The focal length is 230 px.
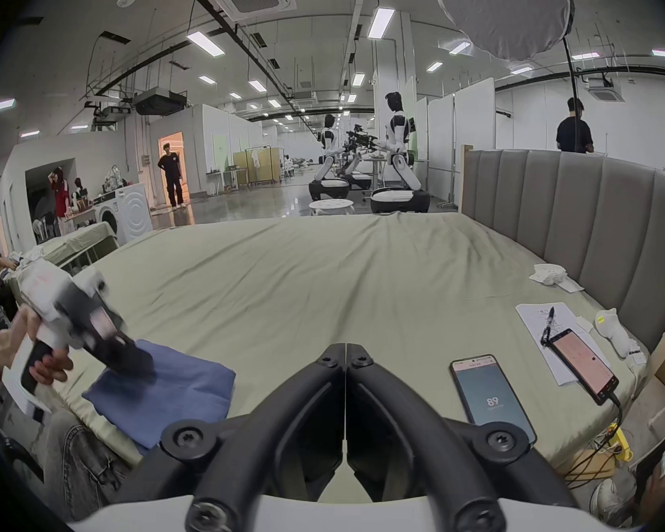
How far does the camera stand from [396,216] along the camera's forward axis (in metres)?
1.076

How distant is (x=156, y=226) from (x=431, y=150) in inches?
220.58

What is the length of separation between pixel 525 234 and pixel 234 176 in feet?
26.724

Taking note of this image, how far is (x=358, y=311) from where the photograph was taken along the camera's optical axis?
0.431 meters

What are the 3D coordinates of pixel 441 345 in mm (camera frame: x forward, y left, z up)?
(328, -175, -133)

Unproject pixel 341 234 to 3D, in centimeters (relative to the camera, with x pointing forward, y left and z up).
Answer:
(85.4, -3.3, 12.0)

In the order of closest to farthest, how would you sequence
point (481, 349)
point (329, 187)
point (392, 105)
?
point (481, 349) → point (392, 105) → point (329, 187)

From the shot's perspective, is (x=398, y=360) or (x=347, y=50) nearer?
(x=398, y=360)

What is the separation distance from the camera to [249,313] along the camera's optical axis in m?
0.438

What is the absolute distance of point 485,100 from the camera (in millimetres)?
1704

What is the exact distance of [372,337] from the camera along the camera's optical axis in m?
0.365

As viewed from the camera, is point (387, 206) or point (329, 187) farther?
point (329, 187)

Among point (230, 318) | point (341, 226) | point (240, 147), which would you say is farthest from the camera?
point (240, 147)

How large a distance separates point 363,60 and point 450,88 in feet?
14.123

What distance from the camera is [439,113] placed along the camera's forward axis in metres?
2.852

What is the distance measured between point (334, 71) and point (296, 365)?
30.556ft

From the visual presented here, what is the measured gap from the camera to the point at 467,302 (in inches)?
16.28

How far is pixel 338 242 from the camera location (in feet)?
2.581

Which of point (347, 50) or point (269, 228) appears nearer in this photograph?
point (269, 228)

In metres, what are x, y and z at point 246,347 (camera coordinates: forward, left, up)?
(0.356, 0.146, -0.139)

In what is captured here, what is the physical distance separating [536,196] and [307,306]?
0.770 m

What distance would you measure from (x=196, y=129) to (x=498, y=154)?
7.788m

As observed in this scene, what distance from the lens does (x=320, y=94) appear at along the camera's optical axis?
6.797m
